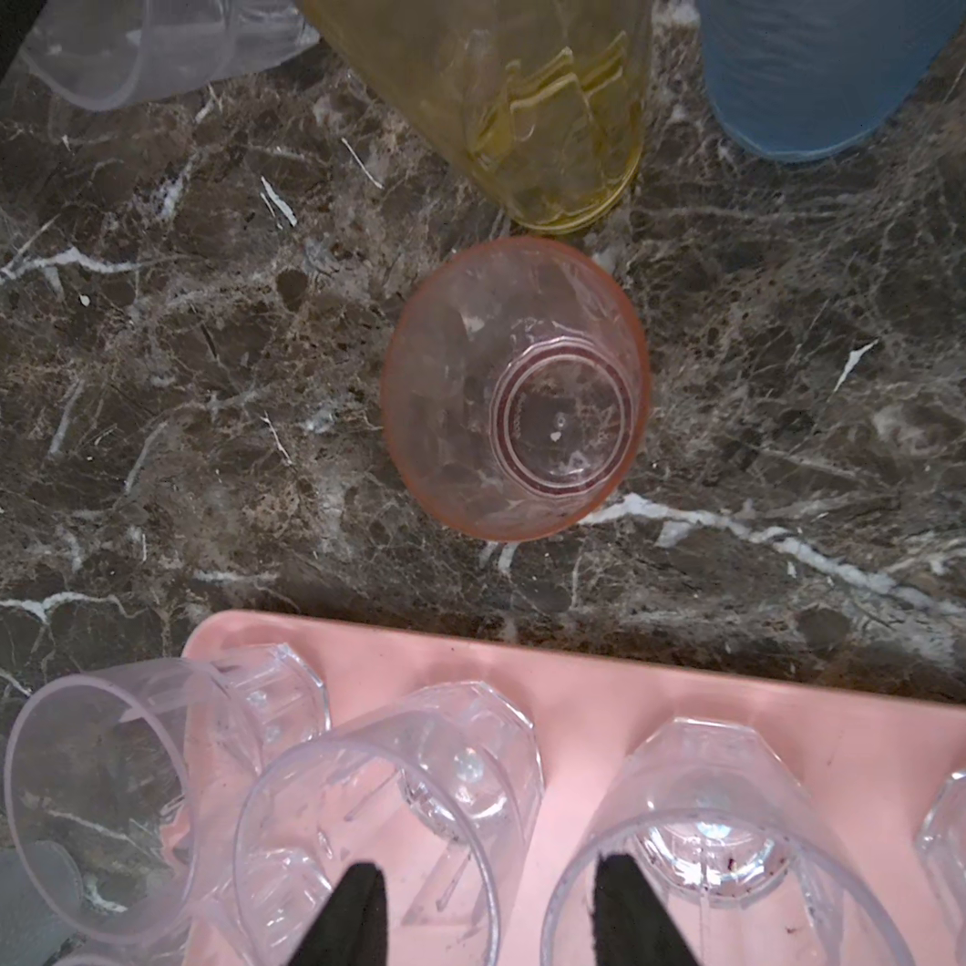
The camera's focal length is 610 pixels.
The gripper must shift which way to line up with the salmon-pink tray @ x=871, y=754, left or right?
right

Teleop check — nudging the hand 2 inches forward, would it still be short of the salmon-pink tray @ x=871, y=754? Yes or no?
Yes

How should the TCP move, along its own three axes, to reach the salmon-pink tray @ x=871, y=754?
5.1 inches right, 2.6 inches down and 3.6 inches forward

